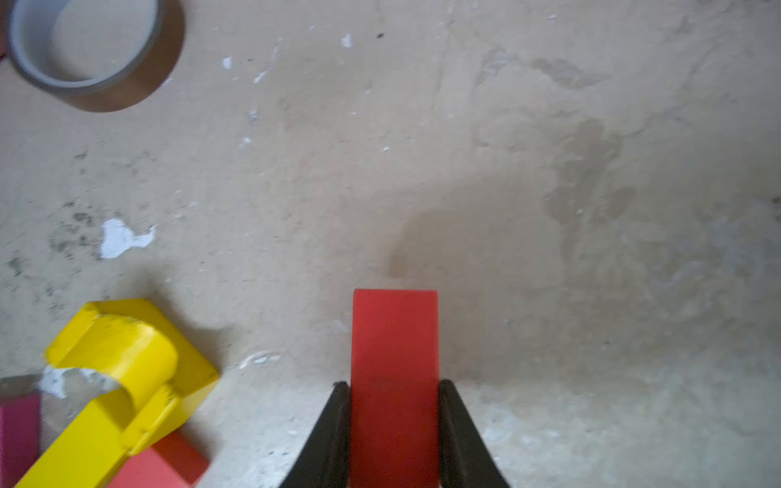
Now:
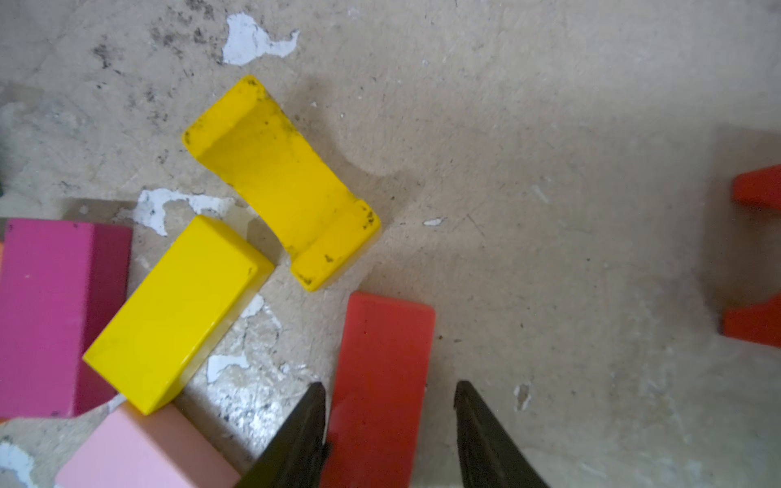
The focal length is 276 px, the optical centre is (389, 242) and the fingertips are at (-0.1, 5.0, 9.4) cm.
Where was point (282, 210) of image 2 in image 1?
[130, 381]
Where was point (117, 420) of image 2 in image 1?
out of view
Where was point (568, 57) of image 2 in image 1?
[355, 213]
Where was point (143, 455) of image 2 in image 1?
out of view
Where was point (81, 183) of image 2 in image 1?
[2, 366]
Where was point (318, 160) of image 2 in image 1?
[158, 337]
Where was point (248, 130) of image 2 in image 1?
[93, 336]
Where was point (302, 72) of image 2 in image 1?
[158, 257]
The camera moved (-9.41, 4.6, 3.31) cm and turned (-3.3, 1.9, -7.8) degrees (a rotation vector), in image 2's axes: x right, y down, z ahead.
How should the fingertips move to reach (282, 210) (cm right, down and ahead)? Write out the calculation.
Same point in image 1: (130, 381)
Lens distortion: small
Without the rotation = (130, 381) rotated by (3.3, -1.9, 7.8) degrees = (103, 329)
Parallax in x = 103 - 282 = -179 px
Pixels from centre = 103 - 389 = -286 px
Depth = (focal length * move right - pixels from centre * move ahead) / parallax = (276 * (-9.41) - (-286) * 3.31) / (-179) = (-2597.16 - (-946.66)) / (-179) = -1650.5 / (-179) = 9.2 cm
Right of the camera = (x - centre x) * depth / focal length = (282 - 389) * 9.2 / 276 = -3.6 cm
Down from the camera = (y - centre y) * depth / focal length = (210 - 242) * 9.2 / 276 = -1.1 cm
From the fingertips = (right, down, depth) - fingertips = (-3.6, -1.1, 9.2) - (-0.1, 5.0, 9.4) = (-3.5, -6.1, -0.2) cm
Between the fingers? no
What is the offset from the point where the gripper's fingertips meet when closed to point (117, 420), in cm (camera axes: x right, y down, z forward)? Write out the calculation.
Same point in image 1: out of view, so can't triangulate
Depth by eye ~ 8.8 cm
Right of the camera ~ -8.7 cm
Down from the camera ~ 5.3 cm
From the fingertips = (right, down, depth) - fingertips = (-8.7, 5.3, 8.8) - (-0.1, 5.0, 9.4) = (-8.6, 0.3, -0.6) cm
Between the fingers? no
